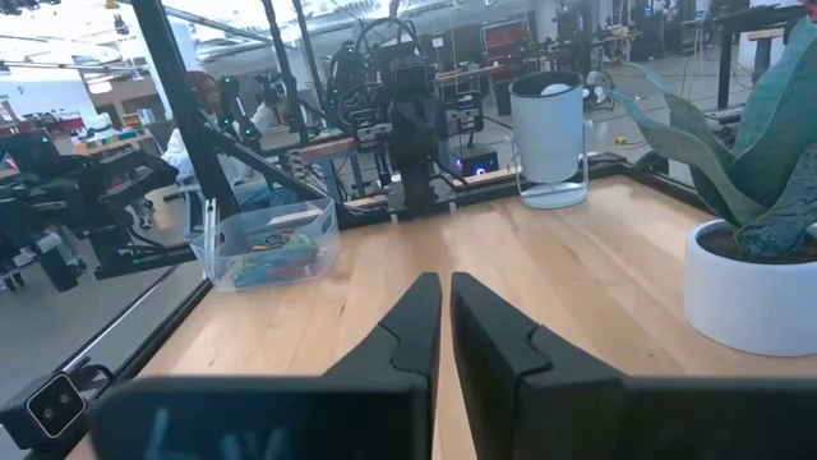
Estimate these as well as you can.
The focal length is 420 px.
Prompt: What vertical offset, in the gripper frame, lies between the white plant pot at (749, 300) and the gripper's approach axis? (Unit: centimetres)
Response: Down by 9.9 cm

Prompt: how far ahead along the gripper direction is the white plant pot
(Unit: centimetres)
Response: 16.6 cm

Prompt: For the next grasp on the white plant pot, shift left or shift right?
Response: Right

